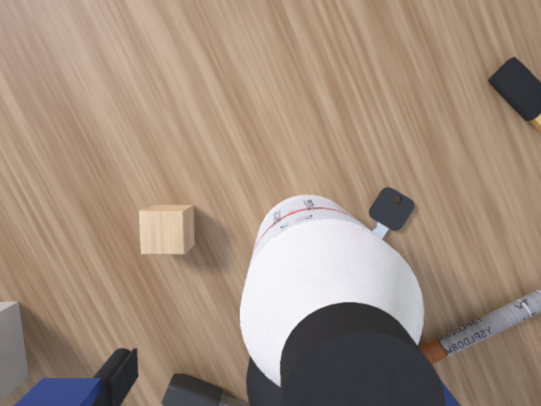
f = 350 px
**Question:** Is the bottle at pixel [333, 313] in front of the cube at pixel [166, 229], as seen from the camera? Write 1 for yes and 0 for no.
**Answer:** 1

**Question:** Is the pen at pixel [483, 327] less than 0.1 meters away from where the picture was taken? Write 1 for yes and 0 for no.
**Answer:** 0

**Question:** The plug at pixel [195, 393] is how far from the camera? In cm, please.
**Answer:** 18.4 centimeters, roughly.

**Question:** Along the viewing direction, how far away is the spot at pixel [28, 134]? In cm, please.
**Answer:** About 18.1 centimeters from the camera.

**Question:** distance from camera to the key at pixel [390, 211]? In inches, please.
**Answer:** 7.1 inches.

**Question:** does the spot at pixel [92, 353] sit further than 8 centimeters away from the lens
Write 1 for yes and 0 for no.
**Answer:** 1

